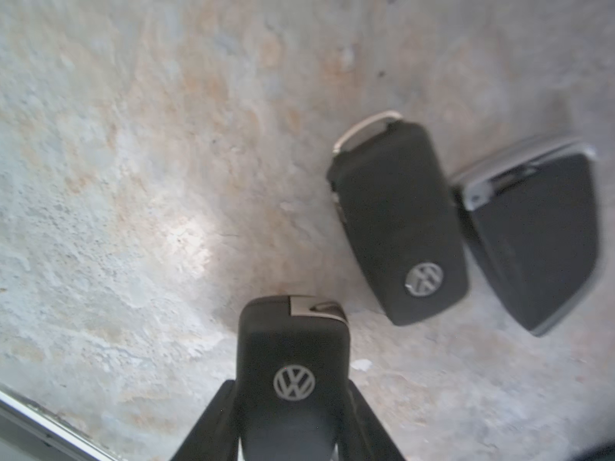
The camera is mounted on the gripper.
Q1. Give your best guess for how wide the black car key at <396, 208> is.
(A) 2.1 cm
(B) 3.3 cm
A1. B

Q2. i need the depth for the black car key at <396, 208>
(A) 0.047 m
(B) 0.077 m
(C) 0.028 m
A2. B

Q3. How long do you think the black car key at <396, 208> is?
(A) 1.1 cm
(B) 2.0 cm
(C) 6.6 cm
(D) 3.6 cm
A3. C

